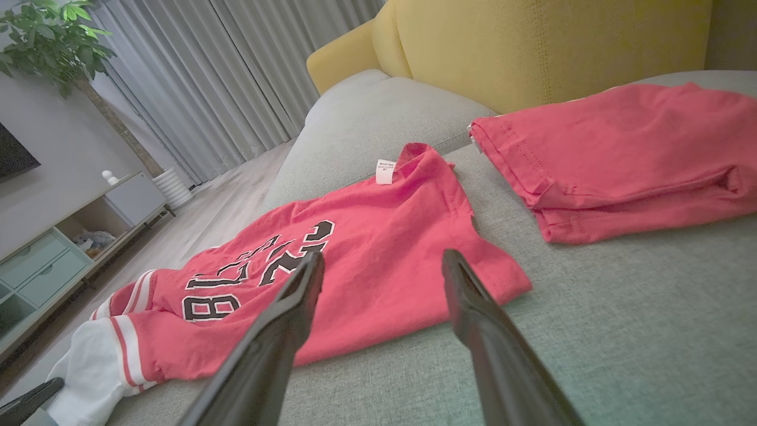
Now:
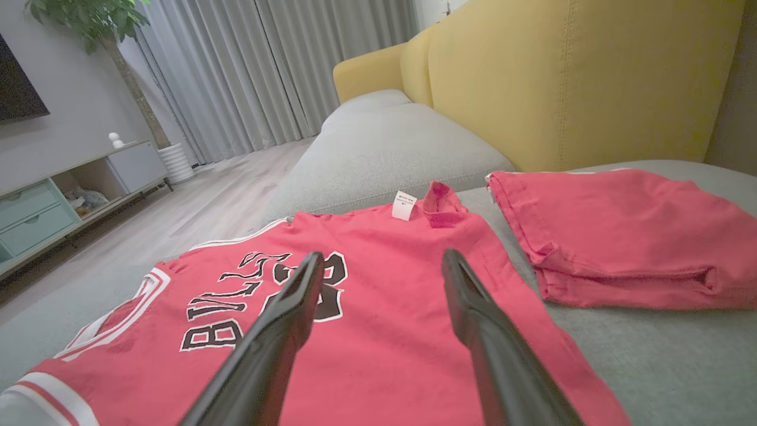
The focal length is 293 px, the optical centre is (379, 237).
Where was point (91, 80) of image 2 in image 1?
[73, 123]
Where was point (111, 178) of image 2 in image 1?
[113, 216]
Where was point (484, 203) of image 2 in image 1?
[472, 158]
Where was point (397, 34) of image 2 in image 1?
[365, 14]
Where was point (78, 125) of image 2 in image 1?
[70, 170]
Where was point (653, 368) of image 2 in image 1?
[683, 293]
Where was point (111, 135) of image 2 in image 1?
[104, 173]
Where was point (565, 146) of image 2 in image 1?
[552, 83]
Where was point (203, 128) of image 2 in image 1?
[192, 149]
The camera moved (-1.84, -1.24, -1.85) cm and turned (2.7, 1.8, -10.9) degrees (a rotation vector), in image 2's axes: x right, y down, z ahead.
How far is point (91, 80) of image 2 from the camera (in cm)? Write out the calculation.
In image 1: (73, 123)
Lens distortion: too large to triangulate
Estimated depth: about 242.2 cm
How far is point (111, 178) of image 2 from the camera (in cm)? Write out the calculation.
In image 1: (113, 216)
Lens distortion: too large to triangulate
Estimated depth: about 218.0 cm
